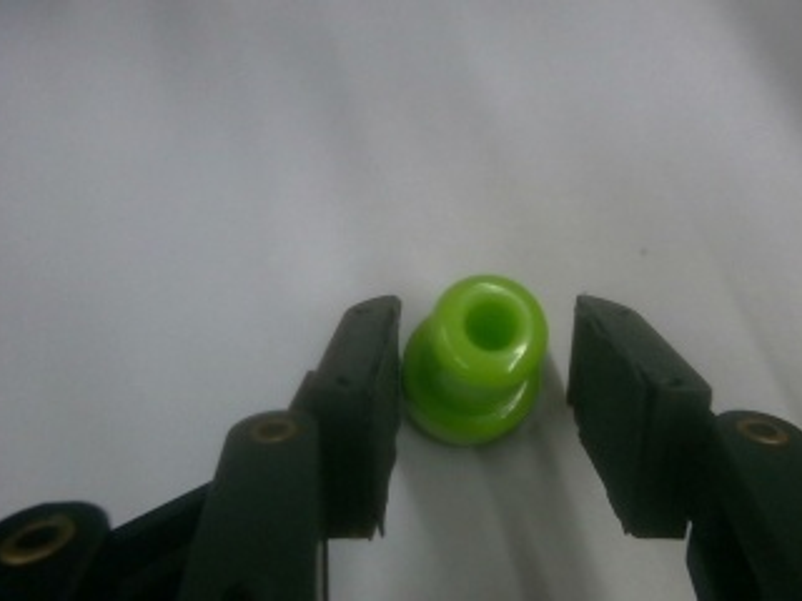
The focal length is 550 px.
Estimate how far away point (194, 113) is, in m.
0.134
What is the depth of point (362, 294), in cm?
12.1
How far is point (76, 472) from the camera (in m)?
0.105
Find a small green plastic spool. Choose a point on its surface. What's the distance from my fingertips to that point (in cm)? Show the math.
Where the fingertips would meet: pixel (480, 332), depth ≈ 11.2 cm
Small green plastic spool: pixel (477, 344), depth ≈ 7.9 cm
Ahead = object depth − fingertip depth = 7.9 − 11.2 = -3.3 cm
Right of the fingertips ≈ -0.3 cm
Down from the fingertips ≈ 0.0 cm
Total distance = √(ahead² + right² + down²) = √((-3.3)² + (-0.3)² + 0.0²) = 3.3 cm
